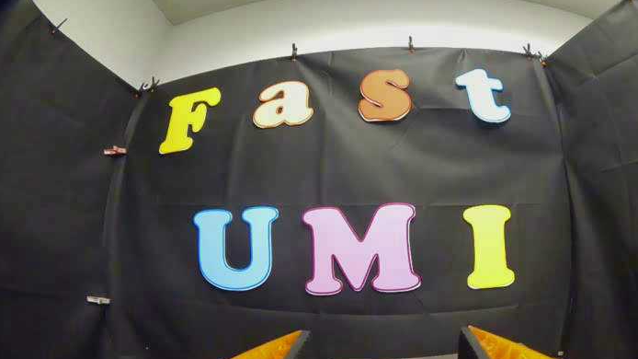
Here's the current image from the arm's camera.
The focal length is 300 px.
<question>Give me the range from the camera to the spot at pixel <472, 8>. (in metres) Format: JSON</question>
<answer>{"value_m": 1.852}</answer>
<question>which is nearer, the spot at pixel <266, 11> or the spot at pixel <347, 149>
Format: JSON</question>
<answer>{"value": "spot at pixel <347, 149>"}</answer>
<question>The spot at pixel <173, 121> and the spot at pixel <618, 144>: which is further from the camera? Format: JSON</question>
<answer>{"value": "spot at pixel <173, 121>"}</answer>
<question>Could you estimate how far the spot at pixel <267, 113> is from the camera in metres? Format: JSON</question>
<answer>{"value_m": 1.126}</answer>
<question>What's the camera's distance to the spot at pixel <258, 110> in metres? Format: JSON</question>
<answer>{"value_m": 1.141}</answer>
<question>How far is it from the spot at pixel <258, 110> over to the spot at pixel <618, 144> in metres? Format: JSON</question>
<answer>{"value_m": 1.239}</answer>
